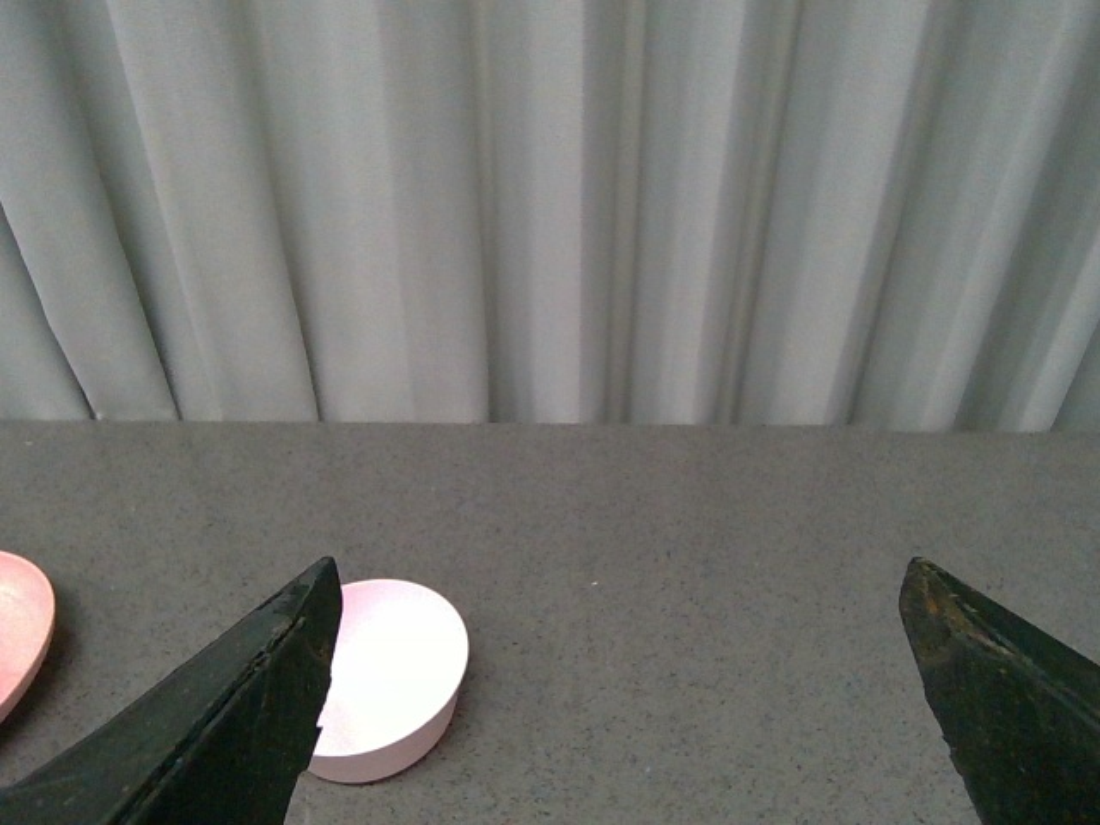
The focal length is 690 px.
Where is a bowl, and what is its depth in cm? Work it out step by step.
Pixel: (392, 676)
Edge pixels: (376, 781), (413, 583)
Span in the image = √((413 - 376)² + (781 - 583)²) = 201 px
Actual span ≈ 11.7 cm
Distance = focal length × actual span / span in the image = 690 × 11.7 / 201 = 40.2 cm
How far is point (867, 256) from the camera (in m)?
0.625
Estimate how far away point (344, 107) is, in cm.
55.4
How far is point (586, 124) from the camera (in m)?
0.564
